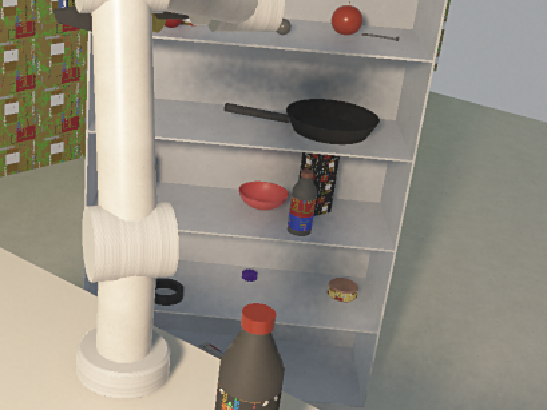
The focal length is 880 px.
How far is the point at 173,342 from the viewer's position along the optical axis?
1034mm

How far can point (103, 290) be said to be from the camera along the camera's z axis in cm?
90.0

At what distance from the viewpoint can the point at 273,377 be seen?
2.539ft

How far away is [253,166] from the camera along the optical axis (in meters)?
2.485

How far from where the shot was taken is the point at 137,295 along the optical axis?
89.6 centimetres

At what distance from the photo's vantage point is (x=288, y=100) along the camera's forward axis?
240.5 centimetres

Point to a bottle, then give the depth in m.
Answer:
(246,406), 0.776 m

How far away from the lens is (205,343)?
8.530ft
